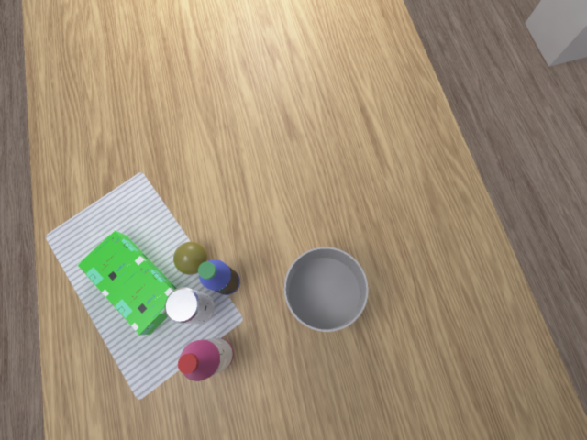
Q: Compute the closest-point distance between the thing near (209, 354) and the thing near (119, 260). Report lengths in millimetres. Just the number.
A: 102
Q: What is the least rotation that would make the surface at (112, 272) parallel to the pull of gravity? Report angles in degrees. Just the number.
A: 90
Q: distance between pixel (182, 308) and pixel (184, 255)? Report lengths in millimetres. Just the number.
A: 122
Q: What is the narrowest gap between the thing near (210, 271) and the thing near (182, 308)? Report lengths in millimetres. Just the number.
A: 19
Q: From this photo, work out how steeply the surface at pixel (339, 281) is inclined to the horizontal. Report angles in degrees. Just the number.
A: 0
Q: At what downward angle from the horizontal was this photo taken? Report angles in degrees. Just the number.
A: 73
